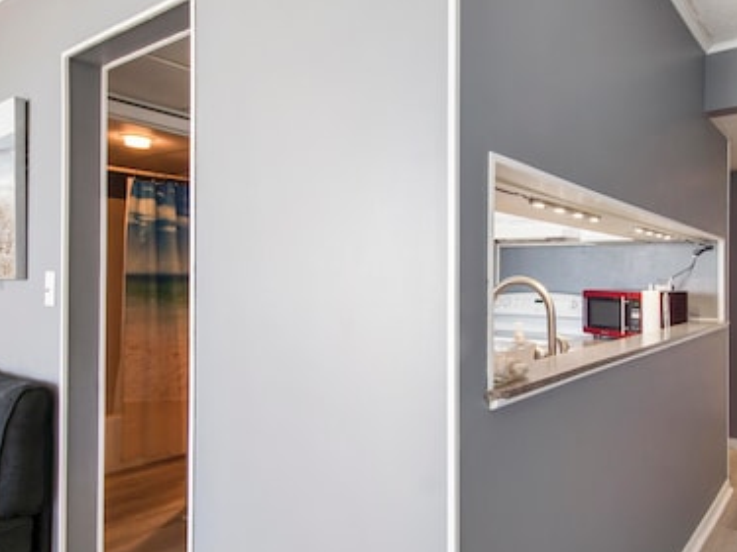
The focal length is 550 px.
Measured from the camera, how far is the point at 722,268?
2.93 m

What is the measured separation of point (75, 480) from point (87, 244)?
846 mm

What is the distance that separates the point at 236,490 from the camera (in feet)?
4.63

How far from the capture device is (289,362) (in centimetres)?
129

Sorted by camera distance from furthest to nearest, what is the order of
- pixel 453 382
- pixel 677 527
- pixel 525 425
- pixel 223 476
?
pixel 677 527
pixel 223 476
pixel 525 425
pixel 453 382

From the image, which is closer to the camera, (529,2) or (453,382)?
(453,382)

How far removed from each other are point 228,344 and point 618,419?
117cm

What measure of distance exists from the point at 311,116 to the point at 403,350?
22.2 inches

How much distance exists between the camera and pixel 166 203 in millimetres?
4065

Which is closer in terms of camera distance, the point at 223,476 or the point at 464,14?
the point at 464,14

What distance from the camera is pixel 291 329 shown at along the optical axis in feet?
4.23

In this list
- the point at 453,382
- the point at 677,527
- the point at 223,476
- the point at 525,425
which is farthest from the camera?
the point at 677,527

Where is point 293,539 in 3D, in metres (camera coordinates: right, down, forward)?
(-0.16, 0.59, 1.26)

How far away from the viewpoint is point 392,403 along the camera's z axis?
3.51 ft

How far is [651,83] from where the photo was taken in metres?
1.97

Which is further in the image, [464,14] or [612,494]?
[612,494]

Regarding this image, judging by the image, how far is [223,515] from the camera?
144 cm

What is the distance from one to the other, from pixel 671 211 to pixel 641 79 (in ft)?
2.03

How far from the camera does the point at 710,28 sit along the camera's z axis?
2427 millimetres

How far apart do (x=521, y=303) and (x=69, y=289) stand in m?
2.43

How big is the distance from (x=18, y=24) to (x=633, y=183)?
2.38 m

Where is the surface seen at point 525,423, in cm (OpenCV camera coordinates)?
(35, 33, 118)

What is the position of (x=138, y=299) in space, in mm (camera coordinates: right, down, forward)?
(-1493, 166, 3953)
